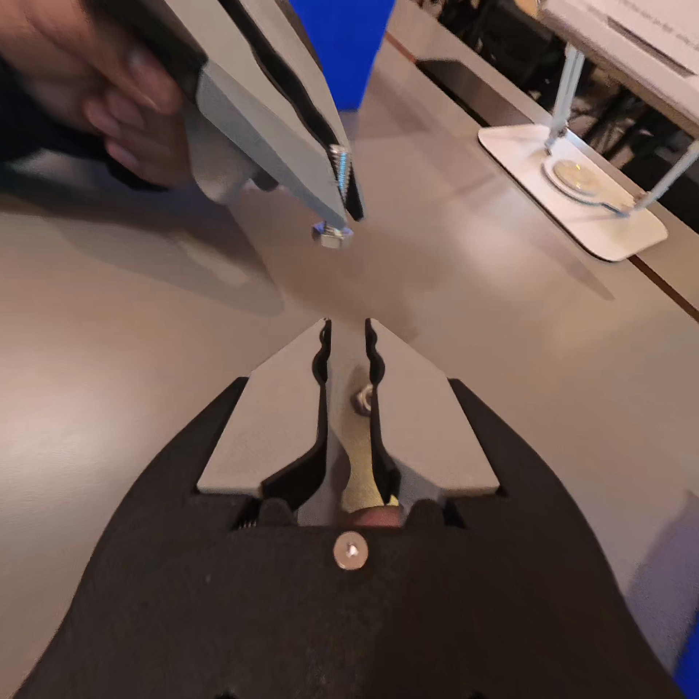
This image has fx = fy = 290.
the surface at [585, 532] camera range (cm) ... 5.6
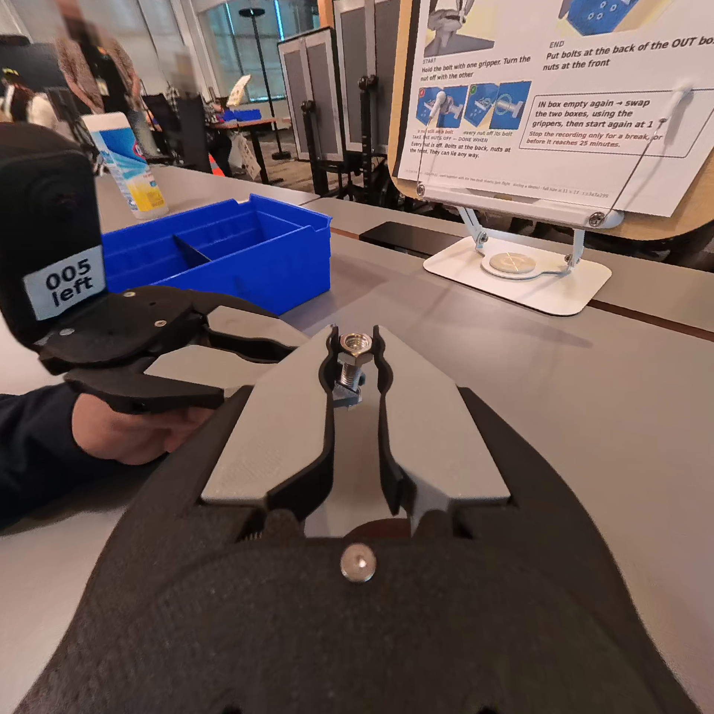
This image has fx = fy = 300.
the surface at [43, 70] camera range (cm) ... 408.6
